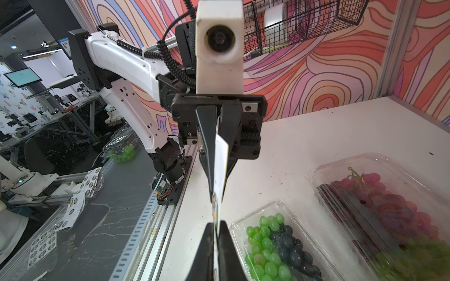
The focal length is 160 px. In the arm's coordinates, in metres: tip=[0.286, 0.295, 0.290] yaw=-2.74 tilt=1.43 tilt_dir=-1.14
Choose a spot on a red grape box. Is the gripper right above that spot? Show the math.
Red grape box: at (389, 215)
Going straight down, the gripper lands: below the image
Gap right in the image ≈ 0.242 m
Gap up in the image ≈ 0.102 m
Image right, in the arm's axes = (cos(yaw), sin(yaw)) = (cos(-2.74), sin(-2.74)) = (-0.920, -0.391)
Image up, in the arm's axes = (-sin(yaw), cos(yaw)) = (0.391, -0.920)
Move = gap right × image right + gap up × image up = 0.242 × (-0.920, -0.391) + 0.102 × (0.391, -0.920) = (-0.183, -0.188) m
New position = tip + move = (0.286, 0.295) + (-0.183, -0.188) = (0.103, 0.107) m
Distance to move = √((-0.183)² + (-0.188)²) = 0.262 m
Lined up (within 0.02 m)? 0.262 ≥ 0.02, so no
